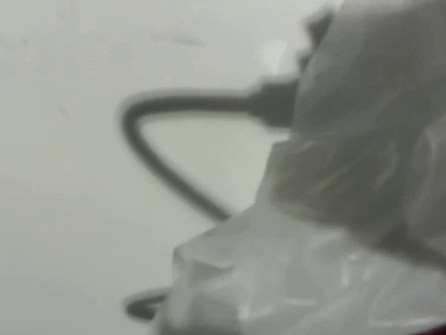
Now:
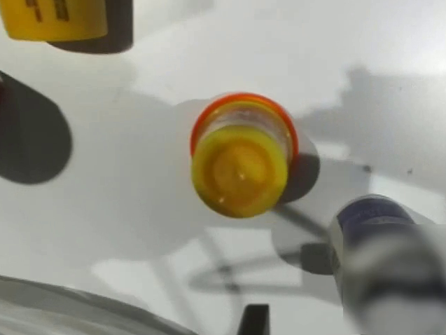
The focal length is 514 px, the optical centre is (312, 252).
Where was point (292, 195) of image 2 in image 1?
out of view
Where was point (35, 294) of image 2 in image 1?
out of view
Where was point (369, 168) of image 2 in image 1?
out of view
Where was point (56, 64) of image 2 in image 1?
out of view
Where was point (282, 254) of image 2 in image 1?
out of view
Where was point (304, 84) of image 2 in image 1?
out of view
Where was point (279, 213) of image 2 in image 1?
out of view
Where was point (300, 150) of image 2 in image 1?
out of view
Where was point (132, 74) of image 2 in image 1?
out of view
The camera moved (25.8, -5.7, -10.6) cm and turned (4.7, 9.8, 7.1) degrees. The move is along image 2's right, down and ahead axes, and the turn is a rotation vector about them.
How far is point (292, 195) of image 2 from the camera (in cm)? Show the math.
In image 1: out of view, so can't triangulate
Estimated depth ≈ 26.5 cm
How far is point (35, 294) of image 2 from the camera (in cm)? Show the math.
In image 1: out of view, so can't triangulate
Estimated depth ≈ 27.1 cm
